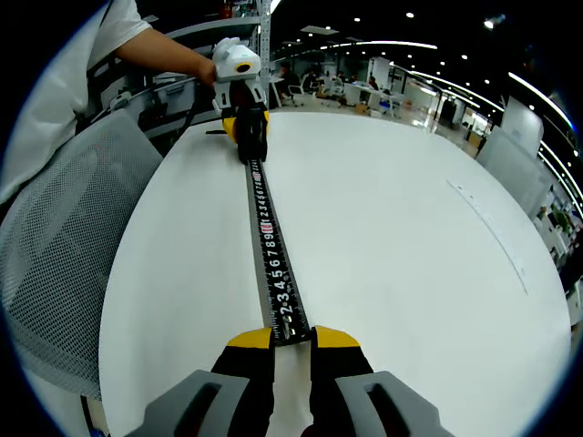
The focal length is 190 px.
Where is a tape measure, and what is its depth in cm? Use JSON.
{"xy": [284, 313], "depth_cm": 12.1}
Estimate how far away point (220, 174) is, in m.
0.28
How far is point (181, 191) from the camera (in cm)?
24.3
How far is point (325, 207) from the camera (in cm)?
21.9
